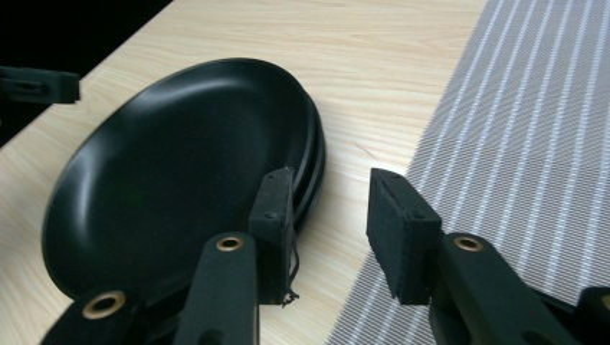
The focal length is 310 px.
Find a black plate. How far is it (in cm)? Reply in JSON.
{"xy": [164, 173], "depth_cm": 26.6}
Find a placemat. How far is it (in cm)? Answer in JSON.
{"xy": [510, 168], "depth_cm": 19.7}
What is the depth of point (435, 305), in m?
0.074
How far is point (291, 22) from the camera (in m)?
0.381
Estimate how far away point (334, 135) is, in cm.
25.6
